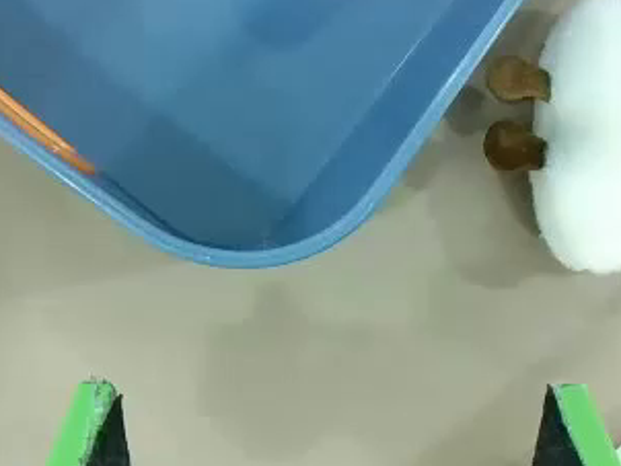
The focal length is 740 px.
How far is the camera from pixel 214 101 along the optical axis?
25.3 cm

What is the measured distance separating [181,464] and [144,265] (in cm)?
7.0

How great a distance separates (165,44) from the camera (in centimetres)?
25.3

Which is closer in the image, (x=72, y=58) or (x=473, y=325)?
(x=72, y=58)

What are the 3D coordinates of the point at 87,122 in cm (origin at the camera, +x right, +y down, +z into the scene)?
(-7.6, -3.7, 24.5)

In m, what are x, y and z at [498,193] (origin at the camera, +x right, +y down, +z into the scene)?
(0.071, -0.015, 0.277)

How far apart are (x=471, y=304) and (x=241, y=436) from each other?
0.096 metres

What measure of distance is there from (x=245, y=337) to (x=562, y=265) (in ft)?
0.408

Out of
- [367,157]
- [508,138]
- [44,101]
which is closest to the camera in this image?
[367,157]

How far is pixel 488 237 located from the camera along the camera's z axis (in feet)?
0.900

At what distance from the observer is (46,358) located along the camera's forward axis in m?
0.242

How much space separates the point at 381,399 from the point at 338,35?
131mm

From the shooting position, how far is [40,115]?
0.241 meters

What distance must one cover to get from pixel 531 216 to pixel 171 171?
136mm

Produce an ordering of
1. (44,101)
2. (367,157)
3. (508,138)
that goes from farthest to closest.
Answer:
(508,138)
(44,101)
(367,157)

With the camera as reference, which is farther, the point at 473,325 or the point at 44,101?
the point at 473,325

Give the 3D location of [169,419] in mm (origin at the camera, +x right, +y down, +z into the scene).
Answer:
(-48, 64, 248)

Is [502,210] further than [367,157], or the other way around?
[502,210]

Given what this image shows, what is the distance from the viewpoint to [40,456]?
239mm

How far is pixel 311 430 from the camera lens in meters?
0.256

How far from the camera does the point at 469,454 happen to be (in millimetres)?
264

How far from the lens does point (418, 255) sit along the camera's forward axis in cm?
26.9

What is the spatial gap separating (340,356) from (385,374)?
18mm
